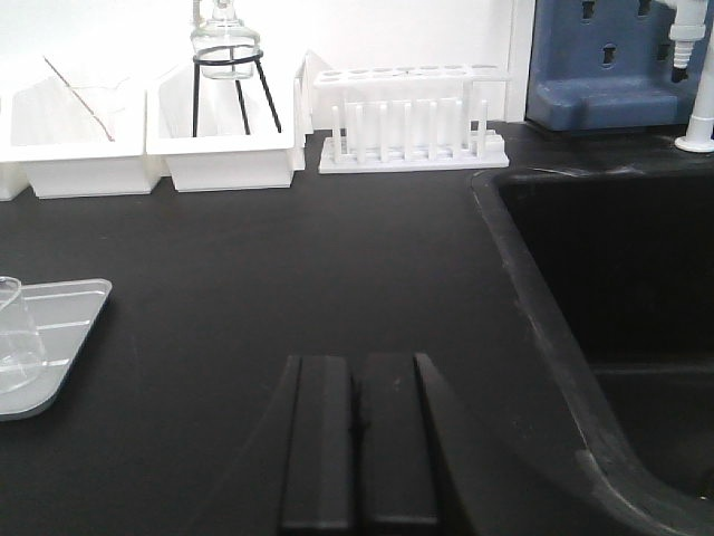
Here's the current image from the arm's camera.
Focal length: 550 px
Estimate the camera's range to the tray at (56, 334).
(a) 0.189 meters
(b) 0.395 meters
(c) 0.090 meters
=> (b) 0.395 meters
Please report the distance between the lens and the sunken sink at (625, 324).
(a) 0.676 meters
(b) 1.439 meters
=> (a) 0.676 meters
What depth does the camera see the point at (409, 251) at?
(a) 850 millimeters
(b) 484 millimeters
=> (b) 484 millimeters
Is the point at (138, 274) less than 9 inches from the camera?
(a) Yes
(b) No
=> (b) No
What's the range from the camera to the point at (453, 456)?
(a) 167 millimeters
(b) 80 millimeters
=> (b) 80 millimeters
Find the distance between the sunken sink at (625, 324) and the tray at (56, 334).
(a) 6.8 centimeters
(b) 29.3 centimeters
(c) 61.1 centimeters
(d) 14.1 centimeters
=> (c) 61.1 centimeters
